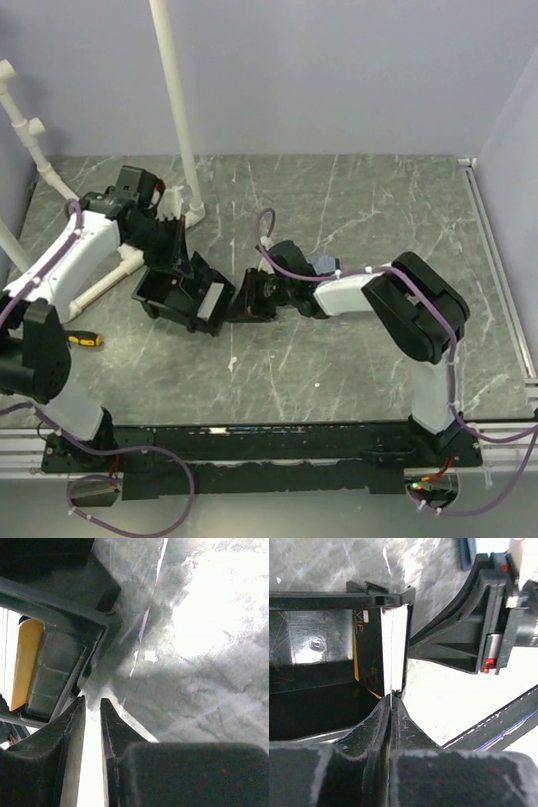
For the surface at (88, 717) versus the orange-tan card located at (26, 662), the deeper object is the surface at (88, 717).
The depth of the surface at (262, 732) is 0.095 meters.
Measured from the camera, the surface at (233, 714) is 0.101 meters away.
The range from the camera to the surface at (54, 635) is 0.102 meters.
The depth at the surface at (161, 704) is 0.128 meters.
In this image, the depth of the surface at (1, 724) is roughly 0.394 meters.
